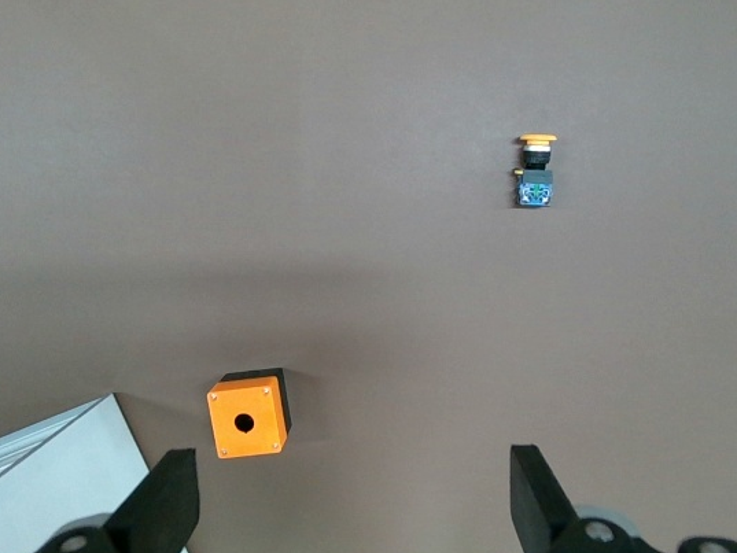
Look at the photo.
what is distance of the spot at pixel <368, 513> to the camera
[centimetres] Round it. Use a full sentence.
Relative to the camera, the spot at pixel <368, 513> sits at a depth of 68 centimetres.
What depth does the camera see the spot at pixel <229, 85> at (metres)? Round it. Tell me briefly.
The depth of the spot at pixel <229, 85> is 0.60 metres.
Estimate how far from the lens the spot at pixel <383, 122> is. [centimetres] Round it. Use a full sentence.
From the viewpoint of this photo, the spot at pixel <383, 122> is 60 centimetres away.
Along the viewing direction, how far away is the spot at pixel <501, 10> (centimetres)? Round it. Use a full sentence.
The camera sees the spot at pixel <501, 10> at a depth of 57 centimetres.
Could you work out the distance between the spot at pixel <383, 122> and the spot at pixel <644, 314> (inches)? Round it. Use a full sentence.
The estimated distance from the spot at pixel <644, 314> to the spot at pixel <383, 122> is 15 inches.
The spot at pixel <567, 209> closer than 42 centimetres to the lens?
Nope
